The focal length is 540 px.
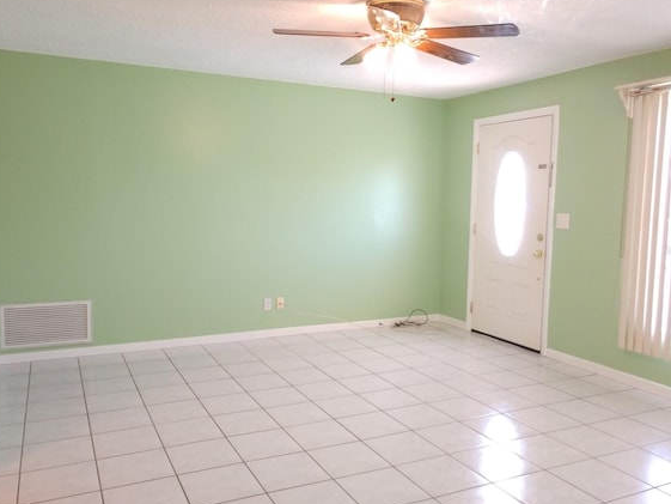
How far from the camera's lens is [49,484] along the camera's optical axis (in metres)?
2.51

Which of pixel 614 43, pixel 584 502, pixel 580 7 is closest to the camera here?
pixel 584 502

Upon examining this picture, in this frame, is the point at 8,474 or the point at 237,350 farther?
the point at 237,350

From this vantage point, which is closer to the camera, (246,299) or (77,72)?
(77,72)

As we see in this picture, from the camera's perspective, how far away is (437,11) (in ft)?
10.1

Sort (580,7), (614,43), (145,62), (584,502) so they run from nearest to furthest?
(584,502) < (580,7) < (614,43) < (145,62)

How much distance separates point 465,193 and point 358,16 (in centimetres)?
292

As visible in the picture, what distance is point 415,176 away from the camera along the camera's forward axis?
5.86 meters

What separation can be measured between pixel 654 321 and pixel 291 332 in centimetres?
305

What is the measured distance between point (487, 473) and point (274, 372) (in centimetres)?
191

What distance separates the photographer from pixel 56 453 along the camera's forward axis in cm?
282

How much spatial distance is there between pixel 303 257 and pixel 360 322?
0.97 metres

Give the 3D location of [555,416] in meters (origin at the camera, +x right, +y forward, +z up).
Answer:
(1.40, 3.49, -1.05)

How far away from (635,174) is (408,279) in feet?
8.31

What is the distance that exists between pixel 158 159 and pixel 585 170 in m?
3.53

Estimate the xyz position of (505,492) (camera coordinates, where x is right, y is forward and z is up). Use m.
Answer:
(0.79, 2.56, -1.12)

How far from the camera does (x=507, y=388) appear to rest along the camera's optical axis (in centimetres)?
397

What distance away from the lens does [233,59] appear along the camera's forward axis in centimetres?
425

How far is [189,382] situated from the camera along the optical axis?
12.9 ft

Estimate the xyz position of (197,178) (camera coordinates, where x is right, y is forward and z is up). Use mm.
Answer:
(-1219, 4783, 646)

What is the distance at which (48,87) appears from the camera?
165 inches

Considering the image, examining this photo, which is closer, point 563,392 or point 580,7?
point 580,7

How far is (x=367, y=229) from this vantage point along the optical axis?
563 centimetres
